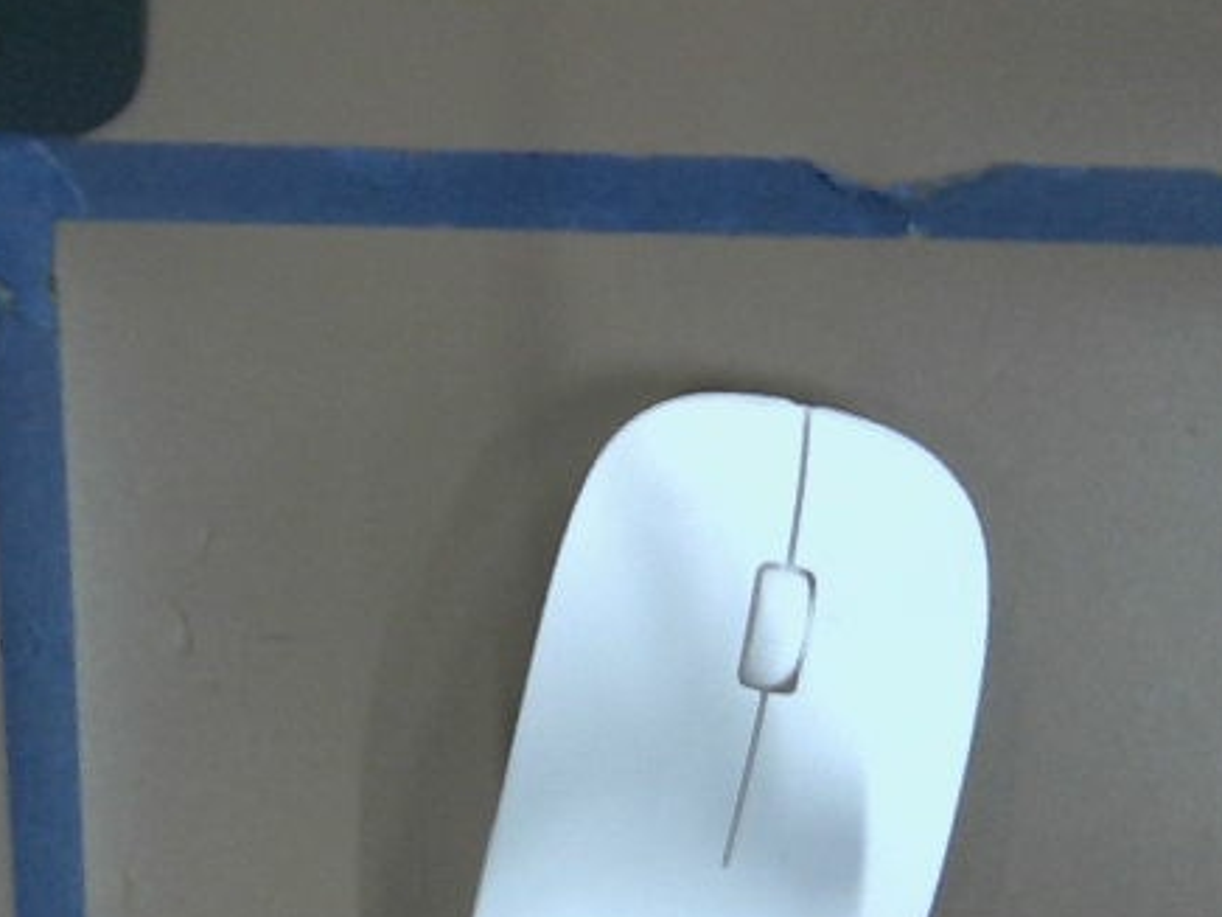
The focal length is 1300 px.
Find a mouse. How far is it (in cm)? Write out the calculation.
Pixel: (752, 696)
Endpoints: (510, 744), (947, 843)
Size in the image = √((947 - 510)² + (843 - 744)²) = 448 px
Real size ≈ 5.6 cm
Distance = focal length · real size / size in the image = 1300 · 5.6 / 448 = 16.2 cm
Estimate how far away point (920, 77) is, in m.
0.166
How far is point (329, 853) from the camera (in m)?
0.185
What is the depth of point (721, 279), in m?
0.170
